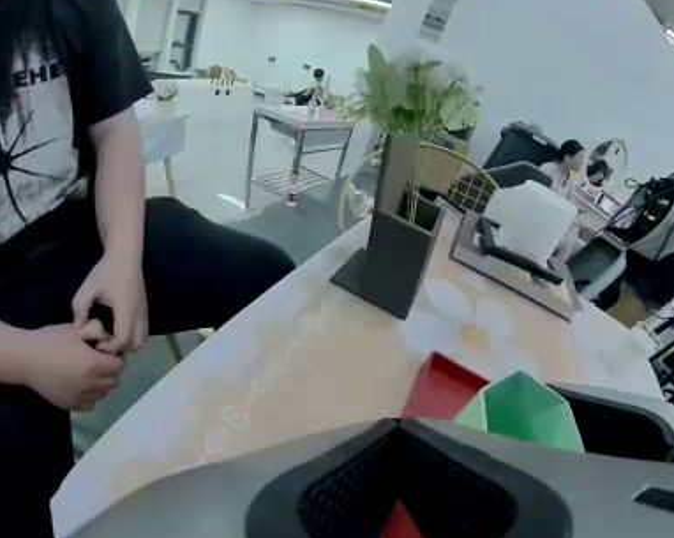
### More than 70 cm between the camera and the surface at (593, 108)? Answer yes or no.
Yes

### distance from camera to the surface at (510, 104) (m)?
Depth: 2.039 m.

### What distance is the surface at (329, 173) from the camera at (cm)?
Its depth is about 238.5 cm.

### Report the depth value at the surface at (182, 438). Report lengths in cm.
Roughly 14.0 cm.

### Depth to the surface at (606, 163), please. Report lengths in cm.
It's 180.0 cm away.

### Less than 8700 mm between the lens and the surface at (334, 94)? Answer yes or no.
Yes

